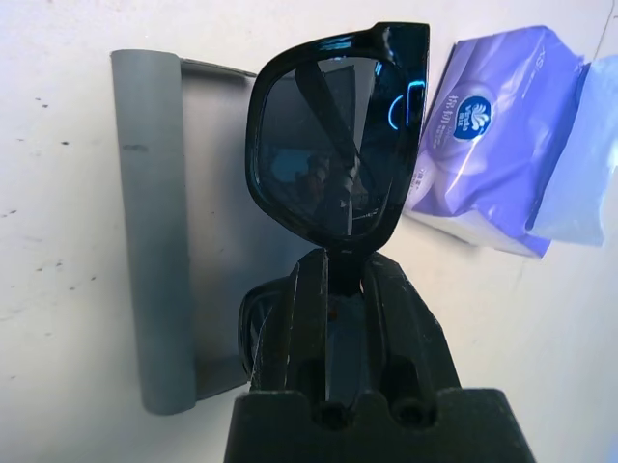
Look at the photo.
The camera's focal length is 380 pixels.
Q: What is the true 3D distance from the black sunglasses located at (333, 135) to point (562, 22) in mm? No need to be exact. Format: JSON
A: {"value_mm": 330}
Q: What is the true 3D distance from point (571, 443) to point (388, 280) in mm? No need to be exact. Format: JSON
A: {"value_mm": 742}
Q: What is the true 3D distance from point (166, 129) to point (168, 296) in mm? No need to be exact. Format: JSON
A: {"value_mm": 66}
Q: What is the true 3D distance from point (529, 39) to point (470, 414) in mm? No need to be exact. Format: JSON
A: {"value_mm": 224}
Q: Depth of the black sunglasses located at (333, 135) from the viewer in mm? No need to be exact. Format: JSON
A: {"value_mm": 108}
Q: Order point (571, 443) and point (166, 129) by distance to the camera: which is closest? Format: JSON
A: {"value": "point (166, 129)"}
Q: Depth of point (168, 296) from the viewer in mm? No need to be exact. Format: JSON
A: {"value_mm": 154}
